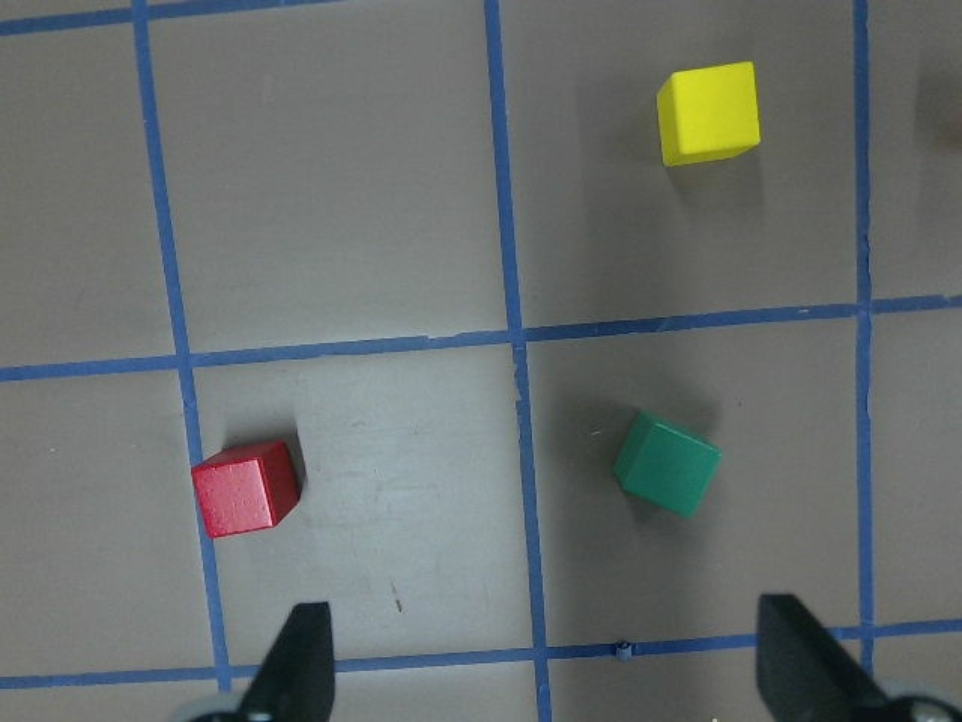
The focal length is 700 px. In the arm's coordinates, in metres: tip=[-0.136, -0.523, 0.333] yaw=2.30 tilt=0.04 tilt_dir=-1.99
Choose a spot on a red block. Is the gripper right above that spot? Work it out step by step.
Red block: pixel (245, 488)
Spot straight below the gripper: (514, 409)
Error right in the picture ≈ -0.178 m
Error up in the picture ≈ -0.041 m
Picture right, in the arm's axes = (cos(yaw), sin(yaw)) = (cos(2.30), sin(2.30)) = (-0.666, 0.746)
Picture up, in the arm's axes = (-sin(yaw), cos(yaw)) = (-0.746, -0.666)
Move = error right × picture right + error up × picture up = -0.178 × (-0.666, 0.746) + (-0.041) × (-0.746, -0.666) = (0.149, -0.105) m
New position = tip + move = (-0.136, -0.523) + (0.149, -0.105) = (0.013, -0.628) m
Distance to move = √(0.149² + (-0.105)²) = 0.182 m
Lined up (within 0.02 m)? 0.182 ≥ 0.02, so no
